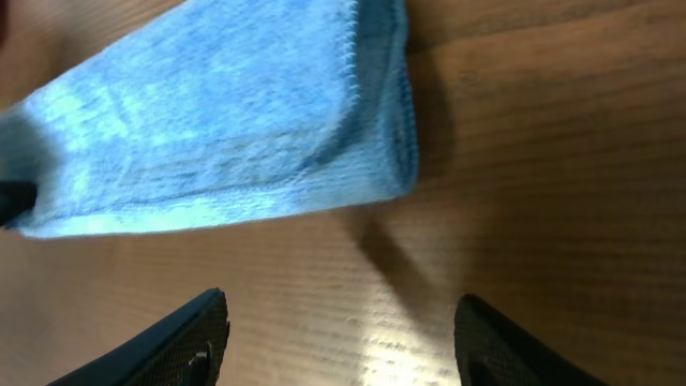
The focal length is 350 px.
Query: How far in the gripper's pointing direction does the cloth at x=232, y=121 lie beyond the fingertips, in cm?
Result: 6.0 cm.
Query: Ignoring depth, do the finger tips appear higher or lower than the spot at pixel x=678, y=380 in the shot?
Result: Higher.
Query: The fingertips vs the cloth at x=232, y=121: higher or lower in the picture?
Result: Lower.
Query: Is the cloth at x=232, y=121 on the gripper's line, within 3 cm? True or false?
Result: False.
